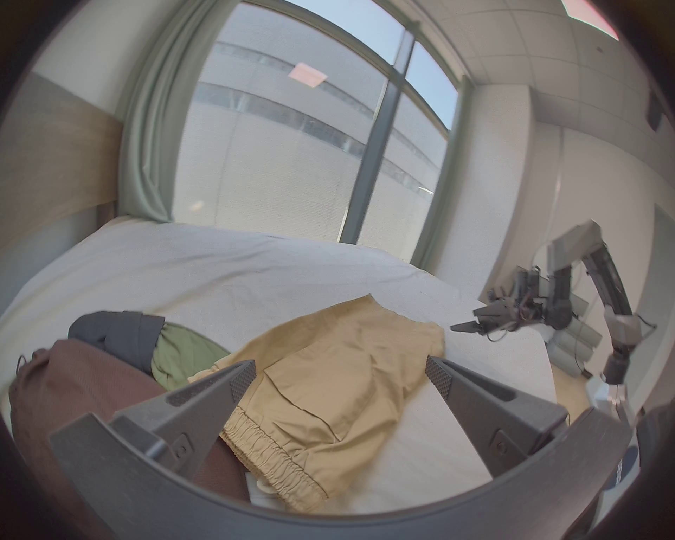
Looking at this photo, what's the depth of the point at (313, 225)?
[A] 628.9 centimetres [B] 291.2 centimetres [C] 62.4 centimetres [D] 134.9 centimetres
D

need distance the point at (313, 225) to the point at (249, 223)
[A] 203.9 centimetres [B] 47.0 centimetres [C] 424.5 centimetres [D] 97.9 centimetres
B

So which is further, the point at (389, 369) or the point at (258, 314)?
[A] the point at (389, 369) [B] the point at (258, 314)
B

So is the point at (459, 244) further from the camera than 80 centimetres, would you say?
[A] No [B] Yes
B

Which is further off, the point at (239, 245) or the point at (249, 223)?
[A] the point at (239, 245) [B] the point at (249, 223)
B

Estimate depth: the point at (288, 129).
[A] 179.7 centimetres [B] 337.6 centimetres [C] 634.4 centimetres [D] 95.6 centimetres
D

